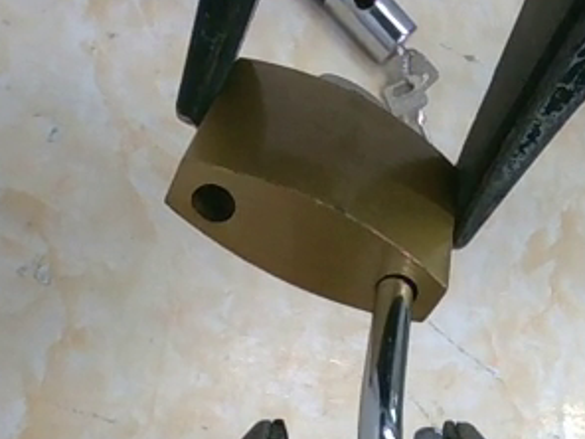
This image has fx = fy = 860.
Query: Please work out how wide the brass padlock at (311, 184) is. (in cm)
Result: approx. 4.6 cm
